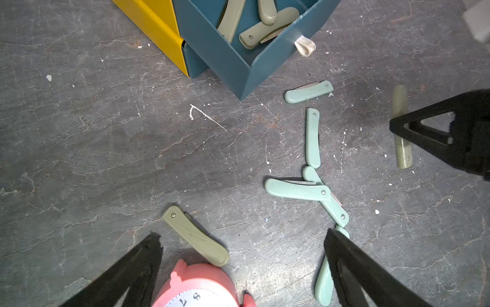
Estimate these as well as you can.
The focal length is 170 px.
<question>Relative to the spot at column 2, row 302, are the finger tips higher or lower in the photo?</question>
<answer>In the photo, the finger tips appear higher than the spot at column 2, row 302.</answer>
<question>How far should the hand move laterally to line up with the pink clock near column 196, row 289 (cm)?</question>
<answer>Estimate: 5.1 centimeters left.</answer>
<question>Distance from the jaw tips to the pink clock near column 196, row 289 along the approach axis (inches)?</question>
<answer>Still 1.4 inches.</answer>
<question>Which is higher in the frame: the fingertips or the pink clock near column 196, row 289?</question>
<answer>The fingertips are higher in the frame.</answer>
